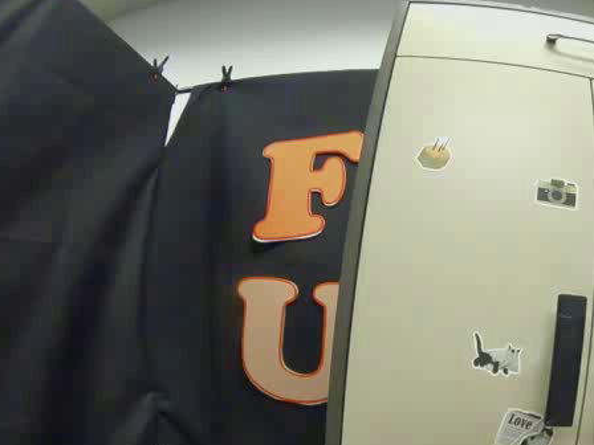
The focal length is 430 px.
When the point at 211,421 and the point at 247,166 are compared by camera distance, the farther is the point at 247,166.
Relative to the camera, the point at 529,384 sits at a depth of 35.1 cm.
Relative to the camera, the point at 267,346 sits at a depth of 98.7 cm.
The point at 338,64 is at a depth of 123.0 cm.
